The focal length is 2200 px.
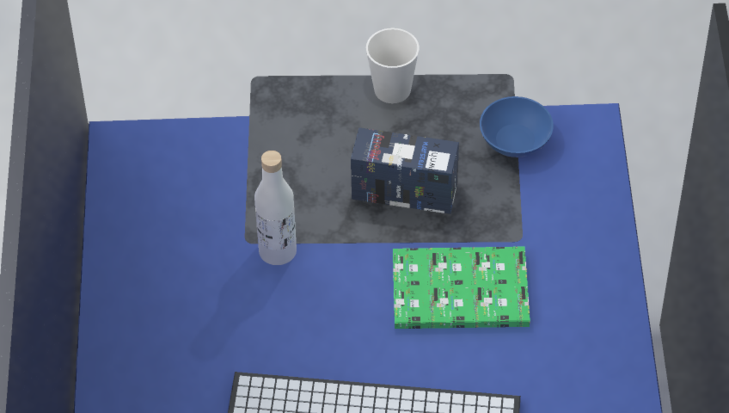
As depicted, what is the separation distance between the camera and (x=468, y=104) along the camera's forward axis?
3.671 m

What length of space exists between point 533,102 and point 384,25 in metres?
1.120

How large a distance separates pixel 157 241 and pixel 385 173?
14.92 inches

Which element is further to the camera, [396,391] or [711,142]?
[711,142]

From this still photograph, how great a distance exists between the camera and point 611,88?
457.9 cm

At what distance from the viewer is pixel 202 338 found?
3388 millimetres

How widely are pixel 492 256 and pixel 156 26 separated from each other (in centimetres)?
147.4

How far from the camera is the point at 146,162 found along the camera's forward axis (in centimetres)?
360.3

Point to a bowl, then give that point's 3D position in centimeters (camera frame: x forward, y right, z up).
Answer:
(516, 126), at (363.6, 25.1, 13.3)

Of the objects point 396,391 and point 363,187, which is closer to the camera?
point 396,391

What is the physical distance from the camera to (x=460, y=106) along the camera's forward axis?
3669mm

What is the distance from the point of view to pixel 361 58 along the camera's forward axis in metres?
4.637

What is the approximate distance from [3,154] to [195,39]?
490mm

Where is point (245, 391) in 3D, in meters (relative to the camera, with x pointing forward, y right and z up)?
(3.308, -0.179, -0.277)

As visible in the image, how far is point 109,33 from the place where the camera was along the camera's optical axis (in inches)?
184.52

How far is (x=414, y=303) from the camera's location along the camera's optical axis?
3.405m

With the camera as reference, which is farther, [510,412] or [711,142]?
[711,142]

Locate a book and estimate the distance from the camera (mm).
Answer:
[460,287], 3422 mm

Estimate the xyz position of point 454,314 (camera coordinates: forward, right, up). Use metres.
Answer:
(3.391, 0.138, -0.166)
